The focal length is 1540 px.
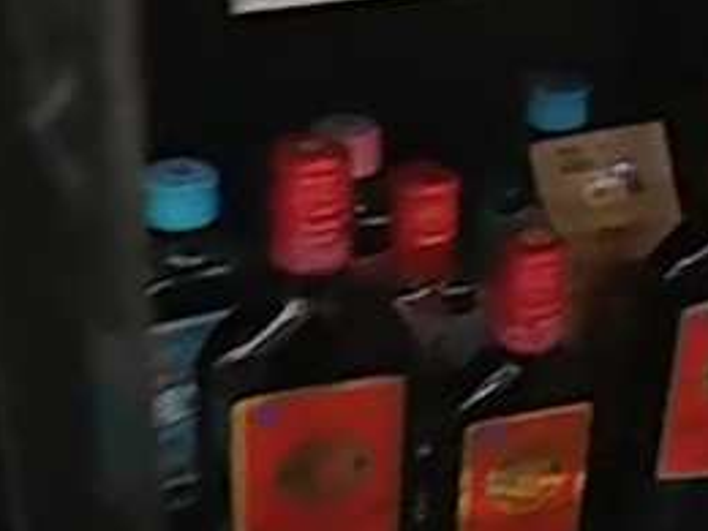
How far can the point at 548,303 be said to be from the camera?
553 millimetres

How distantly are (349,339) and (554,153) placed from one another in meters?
0.158

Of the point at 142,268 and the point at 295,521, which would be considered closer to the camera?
the point at 295,521

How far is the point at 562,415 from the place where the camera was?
22.86 inches

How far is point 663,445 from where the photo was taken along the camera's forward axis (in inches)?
24.62

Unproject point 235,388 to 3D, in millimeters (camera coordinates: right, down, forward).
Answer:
(-42, 43, 548)

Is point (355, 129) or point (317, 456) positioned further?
point (355, 129)

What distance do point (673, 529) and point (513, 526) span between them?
0.293ft

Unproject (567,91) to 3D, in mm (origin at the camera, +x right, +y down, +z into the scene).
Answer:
(94, -77, 682)

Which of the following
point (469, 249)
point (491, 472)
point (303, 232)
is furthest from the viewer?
point (469, 249)

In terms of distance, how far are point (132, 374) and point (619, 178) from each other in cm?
22.1

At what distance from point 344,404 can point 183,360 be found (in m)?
0.096

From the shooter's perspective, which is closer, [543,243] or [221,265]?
[543,243]

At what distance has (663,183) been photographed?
2.193 ft

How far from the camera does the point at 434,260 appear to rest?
60.6 cm

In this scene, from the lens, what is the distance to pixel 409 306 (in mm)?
618

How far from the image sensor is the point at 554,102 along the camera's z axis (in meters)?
0.696

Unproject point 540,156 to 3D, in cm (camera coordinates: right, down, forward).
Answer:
(7.9, -4.6, 65.4)

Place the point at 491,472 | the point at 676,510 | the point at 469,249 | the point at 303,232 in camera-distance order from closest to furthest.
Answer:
the point at 303,232, the point at 491,472, the point at 676,510, the point at 469,249

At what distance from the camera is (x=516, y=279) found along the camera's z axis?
0.552 metres

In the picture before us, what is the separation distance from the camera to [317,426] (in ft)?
1.766

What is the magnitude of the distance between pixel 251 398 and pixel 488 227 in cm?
22.5

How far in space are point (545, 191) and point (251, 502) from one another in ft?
0.642
